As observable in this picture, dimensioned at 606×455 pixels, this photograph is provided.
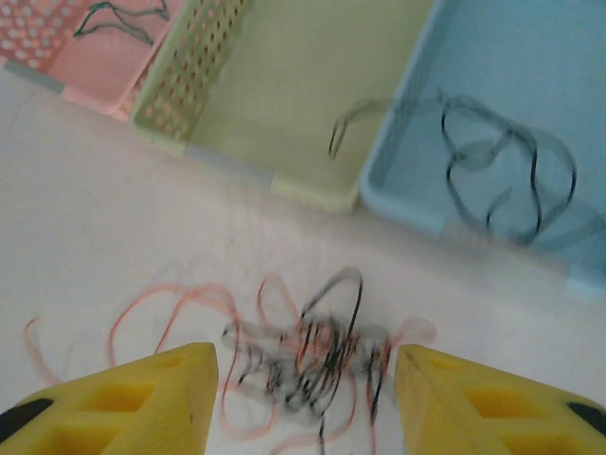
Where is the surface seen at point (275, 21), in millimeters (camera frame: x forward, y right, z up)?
(402, -28, 224)

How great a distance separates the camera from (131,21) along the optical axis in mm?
440

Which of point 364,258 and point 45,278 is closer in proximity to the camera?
point 364,258

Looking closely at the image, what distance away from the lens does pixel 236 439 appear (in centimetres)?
32.4

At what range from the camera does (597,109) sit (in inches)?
12.66

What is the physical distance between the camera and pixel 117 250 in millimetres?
385

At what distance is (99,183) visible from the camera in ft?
1.335

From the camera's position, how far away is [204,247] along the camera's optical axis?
1.206 ft

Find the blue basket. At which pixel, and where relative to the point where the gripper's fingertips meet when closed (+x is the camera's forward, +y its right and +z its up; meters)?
[492,57], offset (0.254, 0.180, 0.194)

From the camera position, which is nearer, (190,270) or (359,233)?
(359,233)

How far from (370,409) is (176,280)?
0.703 ft

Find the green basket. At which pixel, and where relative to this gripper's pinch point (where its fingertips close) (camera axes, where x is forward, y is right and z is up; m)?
[294,95], offset (0.286, -0.009, 0.169)

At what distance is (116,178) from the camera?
1.325 ft

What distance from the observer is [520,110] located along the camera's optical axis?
1.095 feet

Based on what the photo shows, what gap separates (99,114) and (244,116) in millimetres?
180

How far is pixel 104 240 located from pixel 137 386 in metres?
0.365

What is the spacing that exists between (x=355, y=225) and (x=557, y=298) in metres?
0.175

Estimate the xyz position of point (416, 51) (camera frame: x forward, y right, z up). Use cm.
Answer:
(27.6, 8.6, 13.1)

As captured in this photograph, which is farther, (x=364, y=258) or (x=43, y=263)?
(x=43, y=263)
